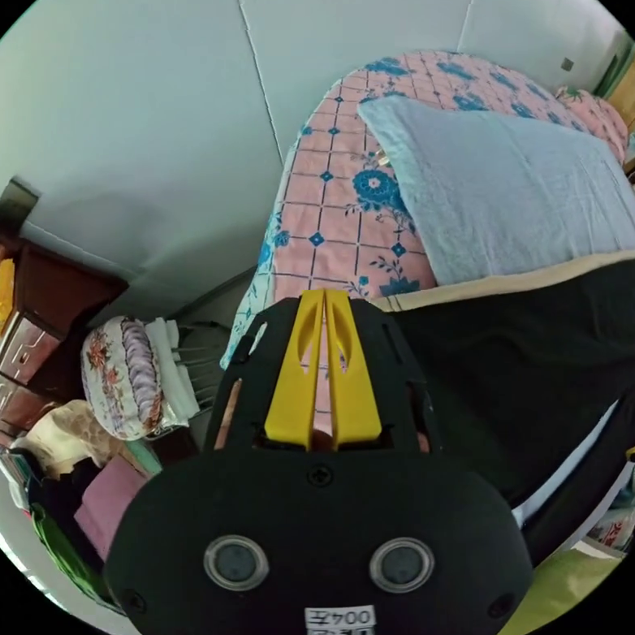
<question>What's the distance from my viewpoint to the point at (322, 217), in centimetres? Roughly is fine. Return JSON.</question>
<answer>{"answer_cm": 26}</answer>
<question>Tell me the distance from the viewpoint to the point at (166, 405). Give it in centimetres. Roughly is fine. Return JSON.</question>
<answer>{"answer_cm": 57}</answer>
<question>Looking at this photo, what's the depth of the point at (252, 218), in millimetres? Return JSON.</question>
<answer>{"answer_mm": 808}</answer>
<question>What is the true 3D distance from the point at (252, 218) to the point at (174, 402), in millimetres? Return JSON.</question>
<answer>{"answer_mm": 700}</answer>
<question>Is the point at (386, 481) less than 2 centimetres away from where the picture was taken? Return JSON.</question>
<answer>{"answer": false}</answer>
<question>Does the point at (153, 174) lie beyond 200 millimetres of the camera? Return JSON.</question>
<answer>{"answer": true}</answer>
